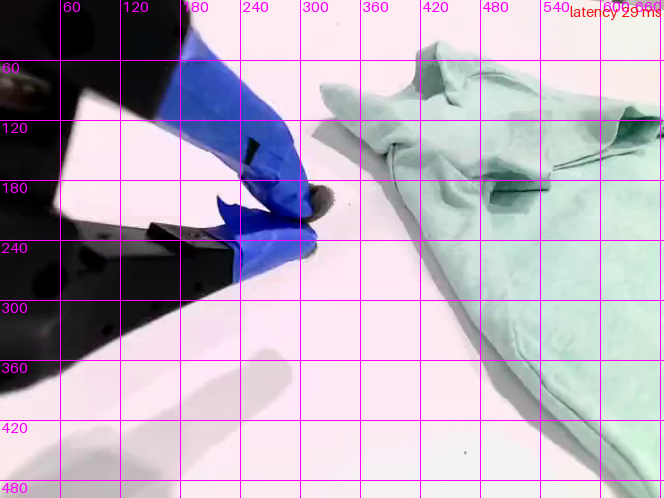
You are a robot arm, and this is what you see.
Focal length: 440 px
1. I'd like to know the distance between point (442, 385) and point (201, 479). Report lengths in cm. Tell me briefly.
The real-world distance between point (442, 385) and point (201, 479) is approximately 7.9 cm.
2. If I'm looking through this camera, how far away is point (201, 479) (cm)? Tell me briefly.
From where the picture was taken, point (201, 479) is about 12.8 cm away.
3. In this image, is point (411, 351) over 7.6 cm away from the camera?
yep
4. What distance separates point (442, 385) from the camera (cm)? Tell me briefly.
The range from the camera to point (442, 385) is 15.2 cm.
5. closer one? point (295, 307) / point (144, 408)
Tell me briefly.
Comparing point (295, 307) with point (144, 408), the nearer to the camera is point (144, 408).
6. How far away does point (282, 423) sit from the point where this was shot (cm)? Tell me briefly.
In camera coordinates, point (282, 423) has a depth of 14.1 cm.
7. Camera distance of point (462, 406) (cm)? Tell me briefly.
The estimated depth of point (462, 406) from the camera is 14.7 cm.
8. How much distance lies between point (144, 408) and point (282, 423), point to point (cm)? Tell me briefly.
Straight-line distance, point (144, 408) to point (282, 423): 4.4 cm.
